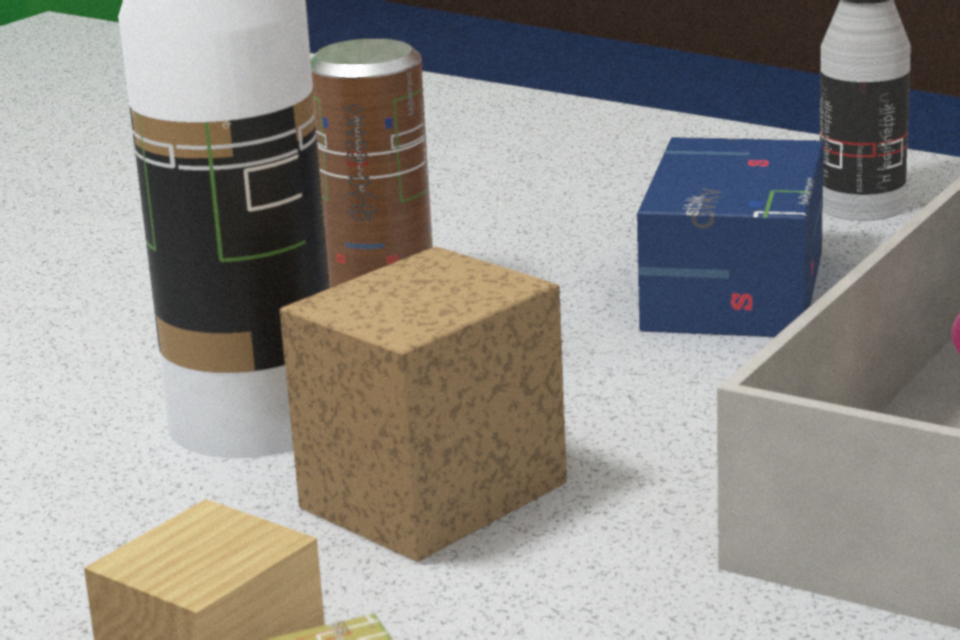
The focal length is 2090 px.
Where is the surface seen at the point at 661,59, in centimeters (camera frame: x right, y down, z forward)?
(33.7, -48.4, 388.6)

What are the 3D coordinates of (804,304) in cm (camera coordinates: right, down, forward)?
(15.1, -0.7, 97.1)

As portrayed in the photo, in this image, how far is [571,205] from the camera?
116.1cm

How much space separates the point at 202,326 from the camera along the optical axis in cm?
86.9

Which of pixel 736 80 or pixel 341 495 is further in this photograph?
pixel 736 80

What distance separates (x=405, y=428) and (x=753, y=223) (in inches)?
9.91

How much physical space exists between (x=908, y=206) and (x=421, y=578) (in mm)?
455

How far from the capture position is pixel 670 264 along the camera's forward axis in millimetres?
976

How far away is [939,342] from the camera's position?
94.7 cm

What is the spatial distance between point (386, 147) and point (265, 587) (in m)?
0.312

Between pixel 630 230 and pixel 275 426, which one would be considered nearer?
pixel 275 426

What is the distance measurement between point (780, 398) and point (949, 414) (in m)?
0.172

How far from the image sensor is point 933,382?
91.9cm

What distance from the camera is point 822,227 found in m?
1.110

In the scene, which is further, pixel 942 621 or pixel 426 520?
pixel 426 520

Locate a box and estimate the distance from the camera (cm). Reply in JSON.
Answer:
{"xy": [730, 236], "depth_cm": 96.4}

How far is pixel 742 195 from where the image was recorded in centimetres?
98.3

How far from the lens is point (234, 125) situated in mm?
834
